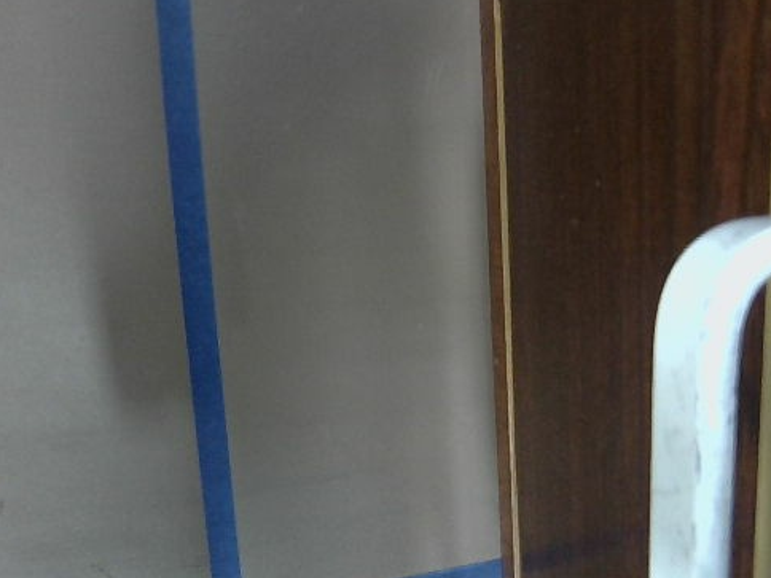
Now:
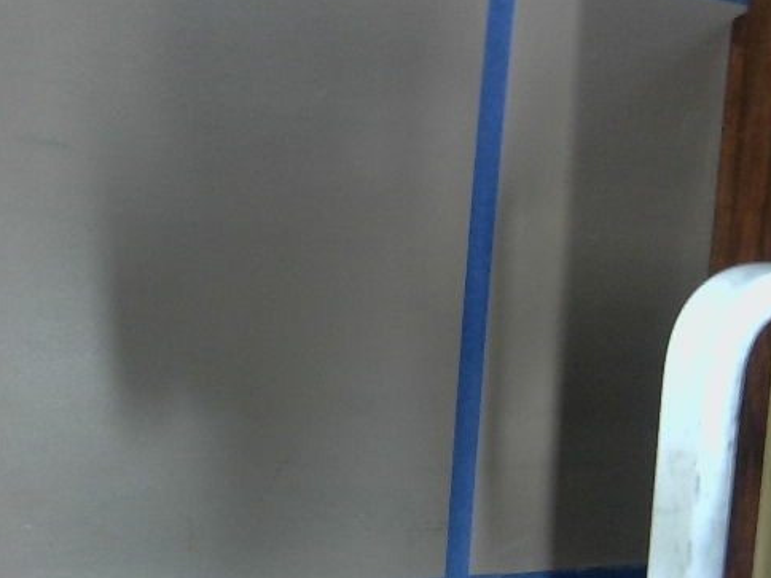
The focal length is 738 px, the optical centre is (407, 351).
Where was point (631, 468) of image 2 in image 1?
[423, 470]
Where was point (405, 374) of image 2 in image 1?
[124, 402]
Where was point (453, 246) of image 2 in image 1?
[158, 250]
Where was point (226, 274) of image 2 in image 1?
out of view
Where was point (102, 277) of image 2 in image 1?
out of view
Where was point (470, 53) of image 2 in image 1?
[141, 23]
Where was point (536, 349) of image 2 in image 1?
[284, 354]
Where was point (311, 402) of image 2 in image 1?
[11, 447]
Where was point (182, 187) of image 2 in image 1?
out of view
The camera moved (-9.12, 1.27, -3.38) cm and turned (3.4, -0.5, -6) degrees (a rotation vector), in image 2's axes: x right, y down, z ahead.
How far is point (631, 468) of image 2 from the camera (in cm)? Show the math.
Same point in image 1: (423, 470)
Lens distortion: small
With the camera's turn undone = (423, 470) rotated by (-3.4, 0.5, 6) degrees = (415, 517)
Shift in x = 415 - 631 = -216 px
Pixels from centre = 415 - 407 = 8 px
Depth = (focal length · move right - pixels from centre · move ahead) / shift = (738 · (-9.12) - 8 · (-3.38)) / (-216) = (-6730.56 - (-27.04)) / (-216) = -6703.52 / (-216) = 31.0 cm
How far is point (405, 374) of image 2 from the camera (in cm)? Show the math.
Same point in image 1: (124, 402)
Lens distortion: small
With the camera's turn undone = (124, 402) rotated by (-3.4, 0.5, 6) degrees = (124, 416)
Shift in x = 124 - 405 = -281 px
Pixels from centre = 124 - 407 = -283 px
Depth = (focal length · move right - pixels from centre · move ahead) / shift = (738 · (-9.12) - (-283) · (-3.38)) / (-281) = (-6730.56 - 956.54) / (-281) = -7687.1 / (-281) = 27.4 cm
